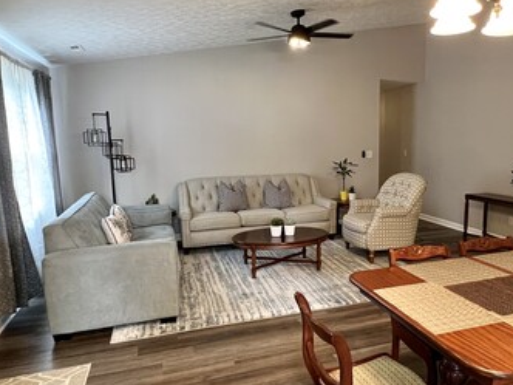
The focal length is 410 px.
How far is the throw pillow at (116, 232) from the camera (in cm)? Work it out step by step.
Edge pixels: (103, 231), (130, 231)
True span ≈ 23.6 cm
Span in pixels = 130 - 103 = 27 px
Distance = focal length × true span / span in pixels = 410 × 23.6 / 27 = 358.4 cm
